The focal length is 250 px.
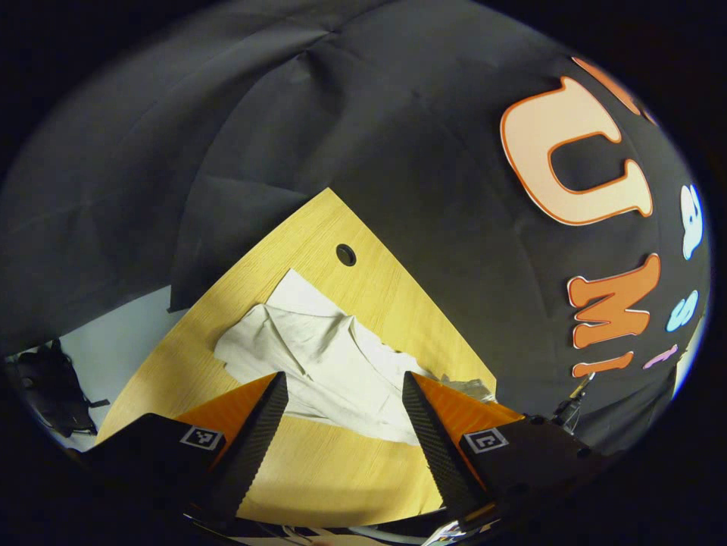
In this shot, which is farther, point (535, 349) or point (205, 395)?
point (535, 349)

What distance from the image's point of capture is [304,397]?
9.72 inches

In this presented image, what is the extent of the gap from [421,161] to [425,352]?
41.6 cm

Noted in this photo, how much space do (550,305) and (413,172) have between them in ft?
1.454

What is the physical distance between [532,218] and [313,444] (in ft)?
1.734

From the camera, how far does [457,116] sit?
0.300 m

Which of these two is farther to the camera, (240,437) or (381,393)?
(381,393)

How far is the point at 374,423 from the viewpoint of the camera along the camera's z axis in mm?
283

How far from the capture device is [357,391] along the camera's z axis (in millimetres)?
293

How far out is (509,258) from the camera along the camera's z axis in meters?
0.436

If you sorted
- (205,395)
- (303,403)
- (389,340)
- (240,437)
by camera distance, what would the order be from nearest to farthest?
(240,437) → (205,395) → (303,403) → (389,340)

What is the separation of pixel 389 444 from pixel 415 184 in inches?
20.62

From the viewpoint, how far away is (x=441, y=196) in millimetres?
428

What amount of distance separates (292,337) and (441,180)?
389mm

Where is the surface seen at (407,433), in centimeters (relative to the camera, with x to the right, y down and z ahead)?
(7.7, 29.0, 30.5)

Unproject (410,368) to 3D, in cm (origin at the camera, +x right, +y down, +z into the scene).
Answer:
(8.1, 18.0, 37.2)

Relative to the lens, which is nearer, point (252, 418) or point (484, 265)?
point (252, 418)

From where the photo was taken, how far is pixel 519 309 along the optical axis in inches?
19.07

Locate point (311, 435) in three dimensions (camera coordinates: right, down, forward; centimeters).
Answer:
(-6.0, 22.9, 23.2)

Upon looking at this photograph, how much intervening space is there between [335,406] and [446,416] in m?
0.229

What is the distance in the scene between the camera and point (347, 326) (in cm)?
33.7

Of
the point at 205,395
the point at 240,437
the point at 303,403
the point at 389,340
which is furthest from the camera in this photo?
the point at 389,340

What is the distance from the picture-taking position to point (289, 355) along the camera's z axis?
264mm
